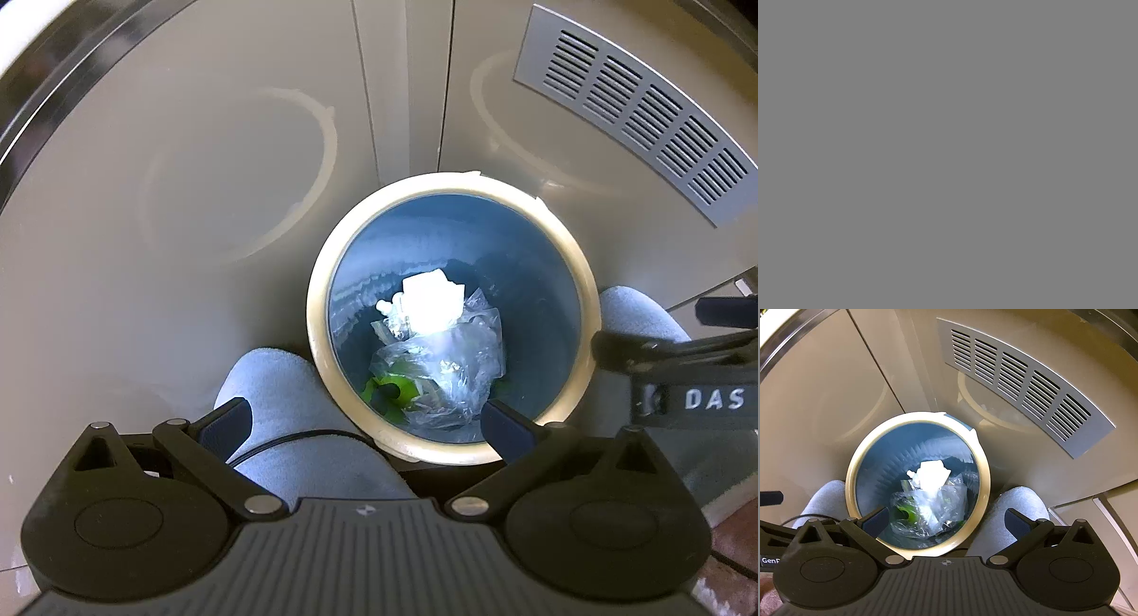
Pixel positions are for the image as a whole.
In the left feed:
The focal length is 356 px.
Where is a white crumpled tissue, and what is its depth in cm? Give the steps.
Location: (432, 304)
Opposite edges: (404, 278), (446, 329)
Size in pixels = sqrt((446 - 404)^2 + (329 - 278)^2) = 66 px
Real size: about 9.3 cm
Distance = focal length * real size / size in pixels = 356 * 9.3 / 66 = 50.2 cm
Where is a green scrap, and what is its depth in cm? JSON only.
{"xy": [408, 388], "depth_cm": 46.6}
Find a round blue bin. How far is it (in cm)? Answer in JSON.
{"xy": [540, 285], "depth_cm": 37.7}
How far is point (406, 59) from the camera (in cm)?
27.0
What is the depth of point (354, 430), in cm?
26.7
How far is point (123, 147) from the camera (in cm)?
11.9
